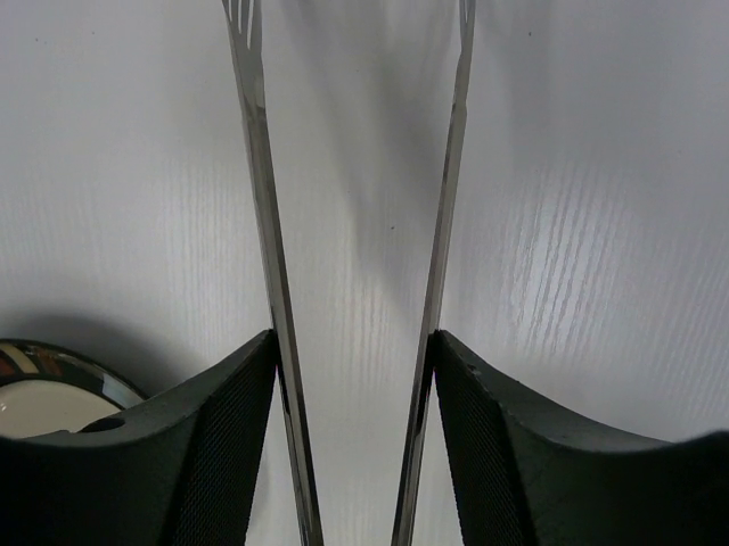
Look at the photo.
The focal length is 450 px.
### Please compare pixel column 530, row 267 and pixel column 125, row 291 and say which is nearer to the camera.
pixel column 530, row 267

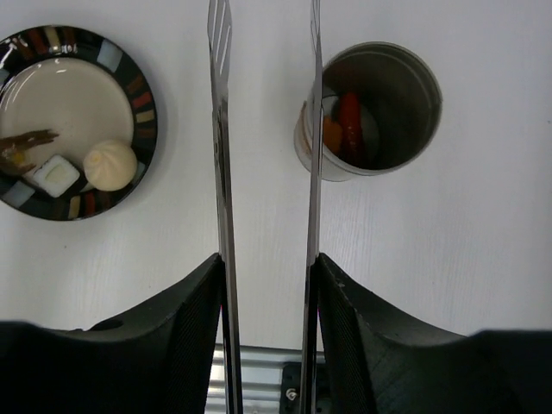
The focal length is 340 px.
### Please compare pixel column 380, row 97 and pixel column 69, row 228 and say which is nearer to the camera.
pixel column 380, row 97

